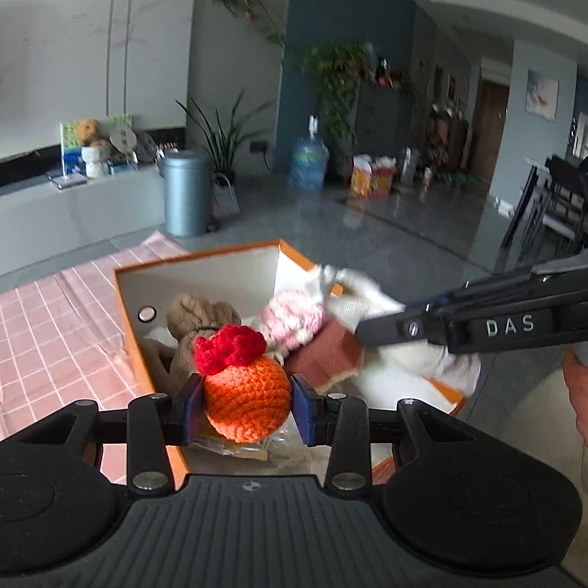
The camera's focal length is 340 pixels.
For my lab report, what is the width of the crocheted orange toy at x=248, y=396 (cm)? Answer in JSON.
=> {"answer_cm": 3.1}
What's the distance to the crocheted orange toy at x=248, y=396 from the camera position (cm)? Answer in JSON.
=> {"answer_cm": 11.6}
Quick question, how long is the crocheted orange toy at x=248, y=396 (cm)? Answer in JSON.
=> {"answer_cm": 4.6}
